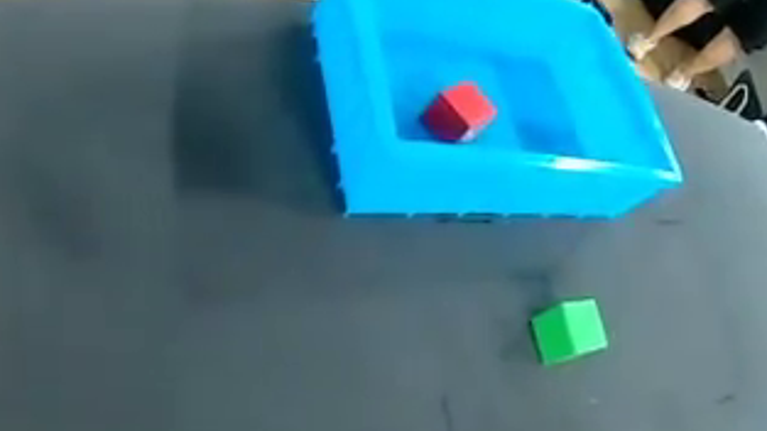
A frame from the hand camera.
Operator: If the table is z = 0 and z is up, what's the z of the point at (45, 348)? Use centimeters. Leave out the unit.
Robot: 0.0
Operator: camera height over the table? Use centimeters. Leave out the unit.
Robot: 23.2
